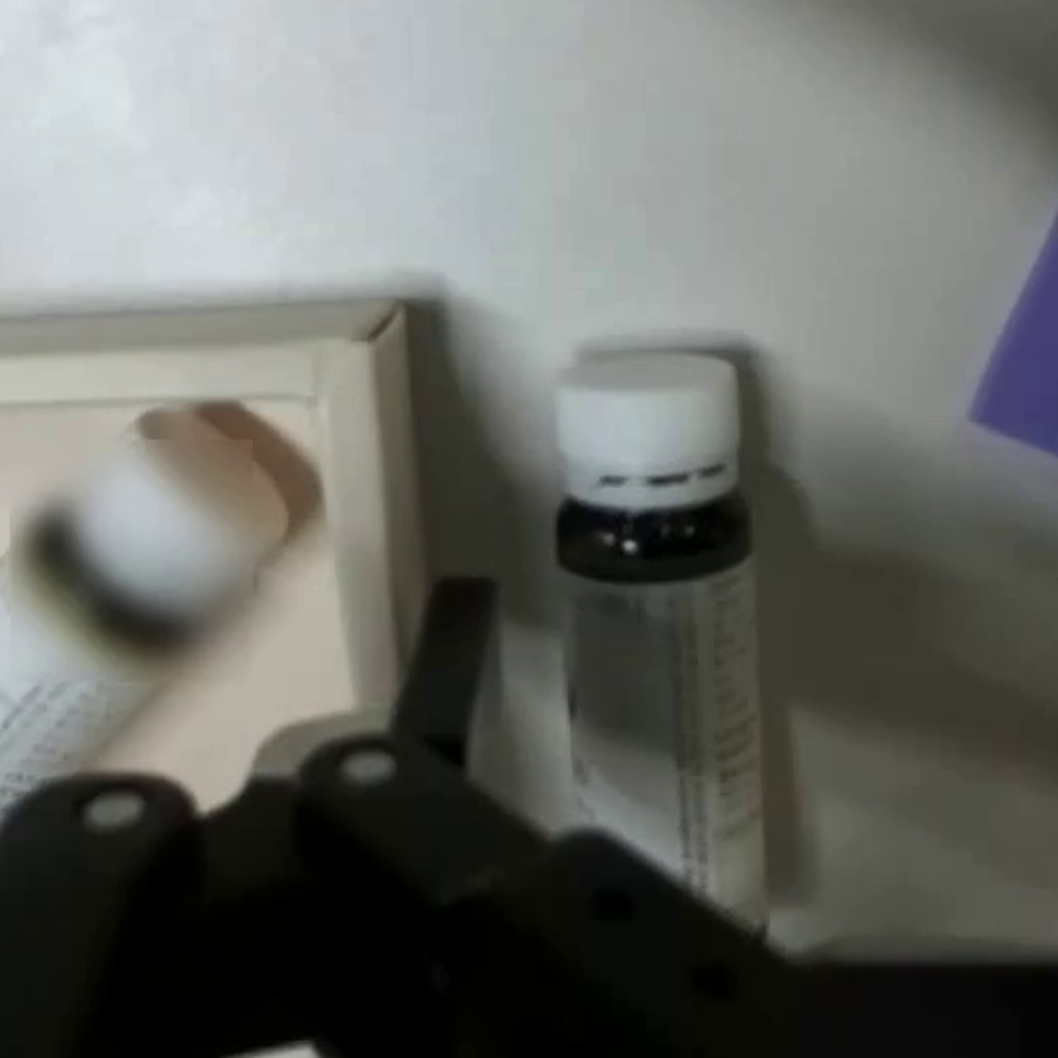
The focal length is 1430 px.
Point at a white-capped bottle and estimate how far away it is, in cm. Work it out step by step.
Pixel: (654, 533)
Opposite edges: (567, 647), (753, 636)
Size in pixels = sqrt((753 - 567)^2 + (647 - 636)^2) = 186 px
True size ≈ 2.2 cm
Distance = focal length * true size / size in pixels = 1430 * 2.2 / 186 = 16.9 cm
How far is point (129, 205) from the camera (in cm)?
17.3
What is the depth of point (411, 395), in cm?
17.8
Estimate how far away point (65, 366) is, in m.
0.153
